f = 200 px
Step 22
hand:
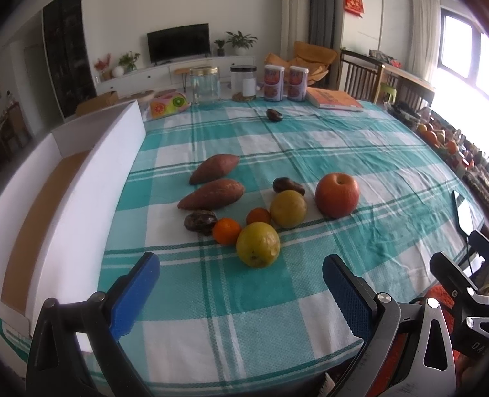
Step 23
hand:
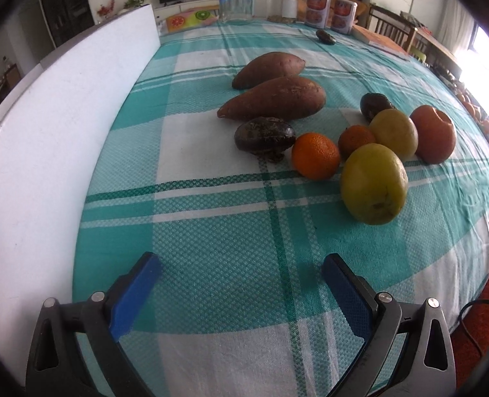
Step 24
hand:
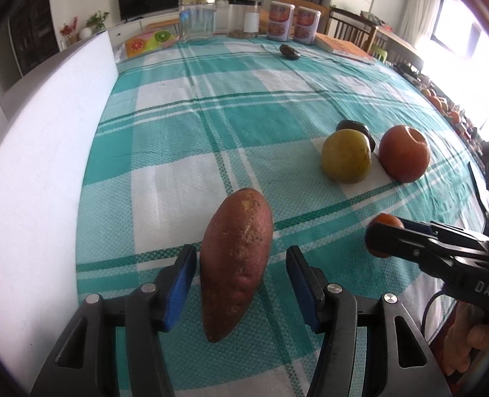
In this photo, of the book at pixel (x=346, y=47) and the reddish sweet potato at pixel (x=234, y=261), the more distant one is the book.
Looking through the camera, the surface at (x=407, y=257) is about 0.088m away.
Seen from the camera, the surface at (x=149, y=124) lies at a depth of 0.190m.
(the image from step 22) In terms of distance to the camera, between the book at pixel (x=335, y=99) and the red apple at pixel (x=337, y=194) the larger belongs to the book.
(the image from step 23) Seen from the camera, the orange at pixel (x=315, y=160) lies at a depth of 0.119m.
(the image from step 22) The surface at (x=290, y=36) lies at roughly 2.027m from the camera.
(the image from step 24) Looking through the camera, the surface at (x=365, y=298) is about 0.070m away.
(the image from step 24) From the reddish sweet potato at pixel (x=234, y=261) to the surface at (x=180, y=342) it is 0.070m.
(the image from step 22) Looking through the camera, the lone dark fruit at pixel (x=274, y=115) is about 0.478m away.
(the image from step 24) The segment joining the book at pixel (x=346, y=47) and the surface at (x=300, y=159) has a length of 0.586m.
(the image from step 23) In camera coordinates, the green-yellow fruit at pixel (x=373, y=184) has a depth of 0.094m.
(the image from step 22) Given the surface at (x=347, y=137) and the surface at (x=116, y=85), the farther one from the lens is the surface at (x=116, y=85).
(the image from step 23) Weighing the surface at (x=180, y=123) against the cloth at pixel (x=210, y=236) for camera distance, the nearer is the cloth at pixel (x=210, y=236).
